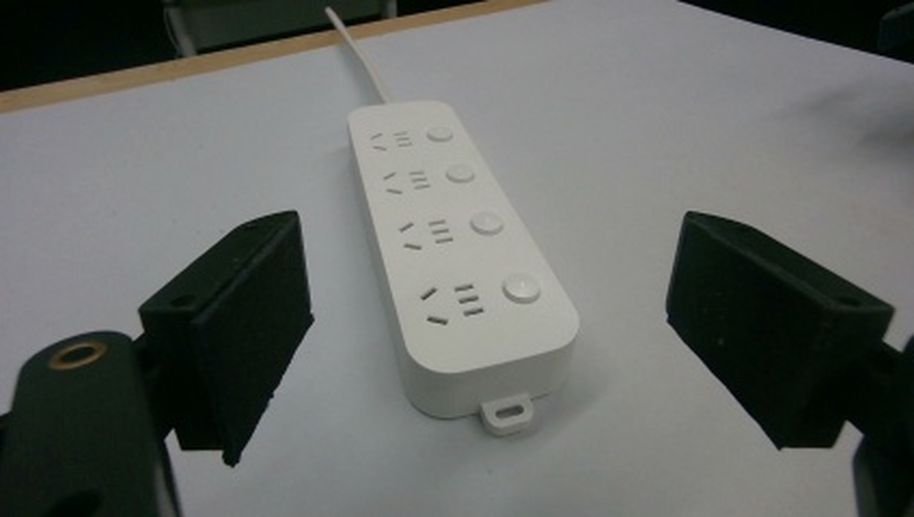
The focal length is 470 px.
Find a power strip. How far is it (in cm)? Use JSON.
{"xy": [483, 315], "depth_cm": 17.9}
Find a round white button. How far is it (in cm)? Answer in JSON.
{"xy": [522, 285], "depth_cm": 18.7}
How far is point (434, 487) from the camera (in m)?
0.163
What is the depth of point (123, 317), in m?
0.211
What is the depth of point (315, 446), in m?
0.173
